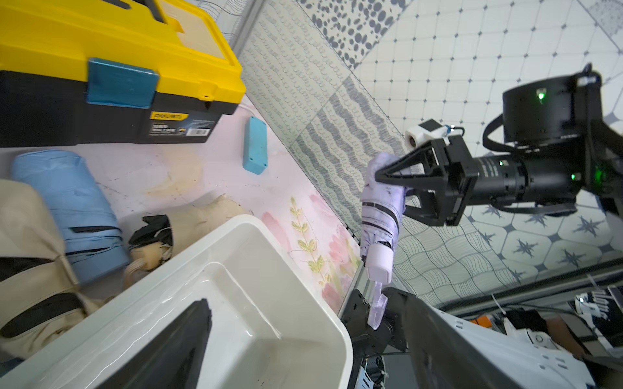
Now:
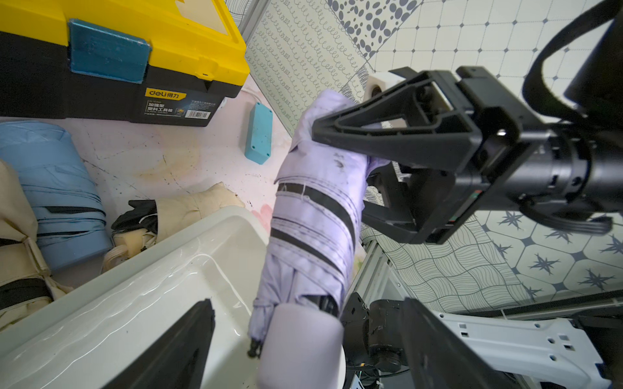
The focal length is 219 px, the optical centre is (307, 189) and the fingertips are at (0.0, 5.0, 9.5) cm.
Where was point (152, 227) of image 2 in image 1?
[167, 239]
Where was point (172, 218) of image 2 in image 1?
[185, 230]
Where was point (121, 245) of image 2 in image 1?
[140, 258]
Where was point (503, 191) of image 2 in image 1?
[476, 196]
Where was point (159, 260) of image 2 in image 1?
[177, 270]
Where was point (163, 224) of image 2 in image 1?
[177, 236]
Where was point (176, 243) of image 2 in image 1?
[193, 253]
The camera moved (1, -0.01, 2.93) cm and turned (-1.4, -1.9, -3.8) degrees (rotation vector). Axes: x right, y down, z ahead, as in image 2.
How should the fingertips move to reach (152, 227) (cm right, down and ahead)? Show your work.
In image 1: (167, 239)
Lens distortion: small
Corrected for the turn = (167, 239) rotated by (1.4, 1.9, 3.8) degrees = (175, 224)
Shift in x = 175 - 152 = 23 px
Pixels from centre = 175 - 307 = -132 px
Depth = (focal length * move right - pixels from centre * move ahead) / shift = (219 * 1 - (-132) * 2.93) / 23 = (219 - (-386.76)) / 23 = 605.76 / 23 = 26.3 cm
Right of the camera ~ -18.5 cm
Down from the camera ~ 4.3 cm
From the fingertips = (right, down, depth) - fingertips = (-18.5, 4.3, 26.3) - (0.0, 5.0, 9.5) = (-18.5, -0.7, 16.8) cm
Between the fingers? no
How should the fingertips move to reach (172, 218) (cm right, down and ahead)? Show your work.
In image 1: (185, 230)
Lens distortion: small
Corrected for the turn = (185, 230) rotated by (1.4, 1.9, 3.8) degrees = (193, 216)
Shift in x = 193 - 172 = 21 px
Pixels from centre = 193 - 307 = -114 px
Depth = (focal length * move right - pixels from centre * move ahead) / shift = (219 * 1 - (-114) * 2.93) / 21 = (219 - (-334.02)) / 21 = 553.02 / 21 = 26.3 cm
Right of the camera ~ -16.1 cm
Down from the camera ~ 3.3 cm
From the fingertips = (right, down, depth) - fingertips = (-16.1, 3.3, 26.3) - (0.0, 5.0, 9.5) = (-16.1, -1.7, 16.8) cm
Between the fingers? no
